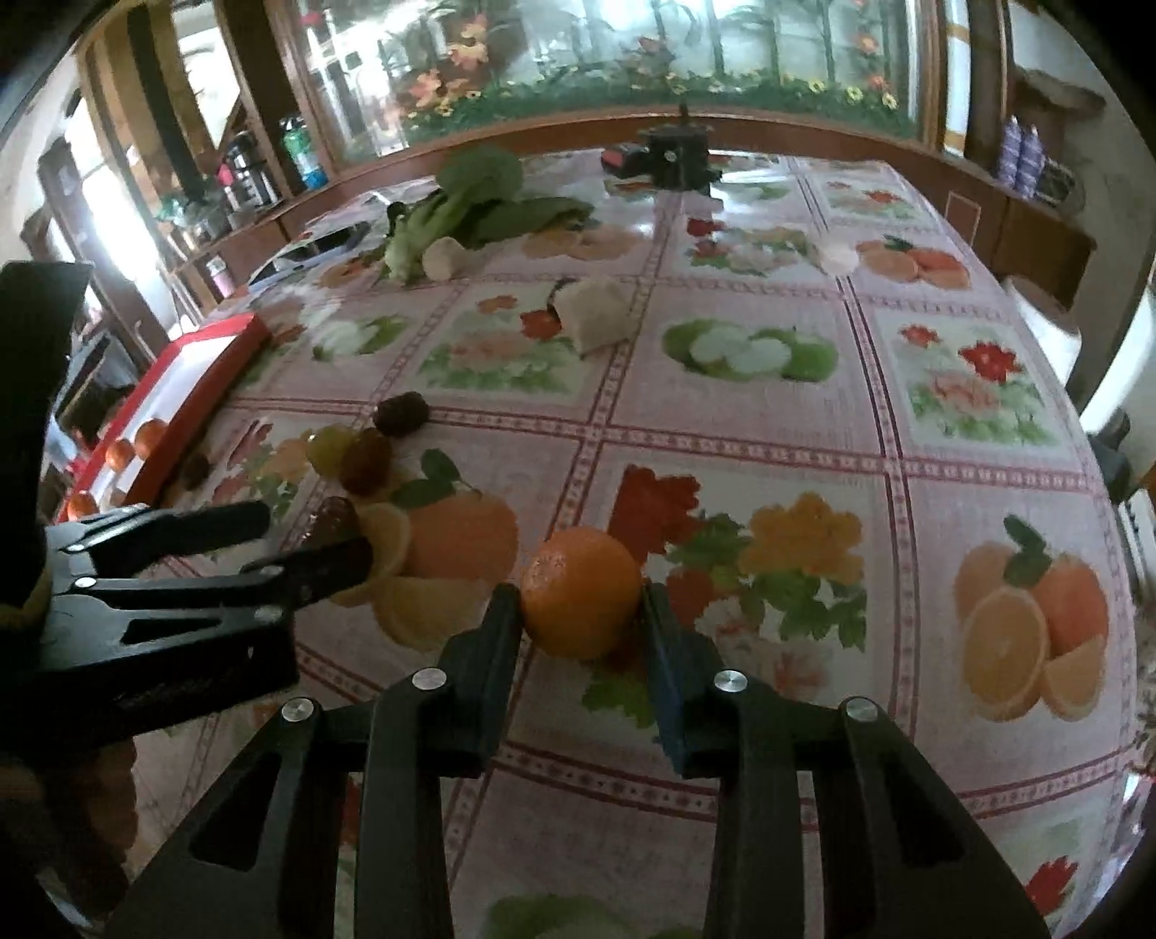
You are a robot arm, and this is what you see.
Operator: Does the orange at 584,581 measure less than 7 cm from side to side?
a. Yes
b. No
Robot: a
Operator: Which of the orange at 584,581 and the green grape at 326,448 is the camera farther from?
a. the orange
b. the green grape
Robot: b
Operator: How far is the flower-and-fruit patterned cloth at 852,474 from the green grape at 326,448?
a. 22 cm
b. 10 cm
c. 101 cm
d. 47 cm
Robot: a
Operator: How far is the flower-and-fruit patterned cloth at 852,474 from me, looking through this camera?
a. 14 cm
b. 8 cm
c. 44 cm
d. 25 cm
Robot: a
